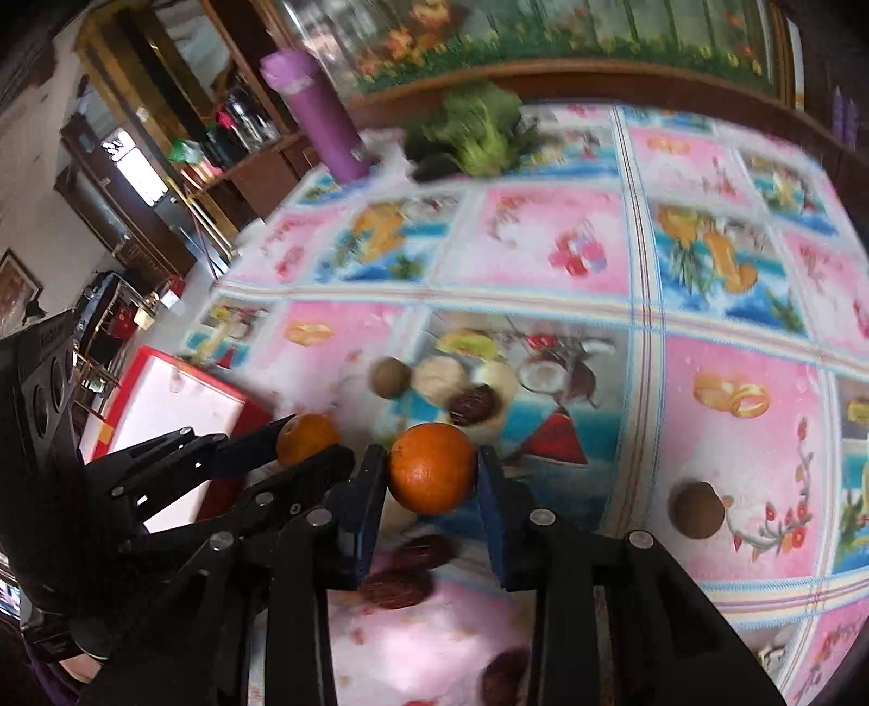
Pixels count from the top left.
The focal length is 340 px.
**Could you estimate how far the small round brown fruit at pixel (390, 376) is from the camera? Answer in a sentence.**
The camera is 18.1 cm from the small round brown fruit at pixel (390, 376).

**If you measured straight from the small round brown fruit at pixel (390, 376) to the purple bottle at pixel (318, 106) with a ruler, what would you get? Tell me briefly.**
Just about 37.1 cm.

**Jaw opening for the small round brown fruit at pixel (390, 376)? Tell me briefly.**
Close to 2.3 cm.

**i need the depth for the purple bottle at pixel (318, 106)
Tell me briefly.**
Around 30.5 cm.

